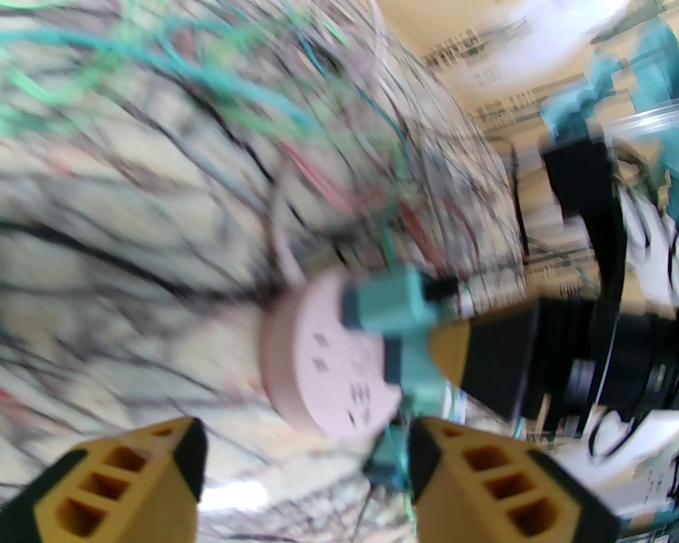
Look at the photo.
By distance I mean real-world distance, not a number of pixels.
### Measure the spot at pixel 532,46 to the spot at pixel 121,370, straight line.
~728 millimeters

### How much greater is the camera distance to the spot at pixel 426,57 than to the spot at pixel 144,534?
~482 millimeters

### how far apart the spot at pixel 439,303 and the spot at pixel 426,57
~549 millimeters

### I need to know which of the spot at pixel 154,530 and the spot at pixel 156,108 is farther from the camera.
the spot at pixel 156,108

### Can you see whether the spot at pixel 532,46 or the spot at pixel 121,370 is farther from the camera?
the spot at pixel 532,46

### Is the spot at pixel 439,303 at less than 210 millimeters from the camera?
yes

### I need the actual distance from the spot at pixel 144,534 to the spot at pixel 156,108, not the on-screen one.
~187 millimeters

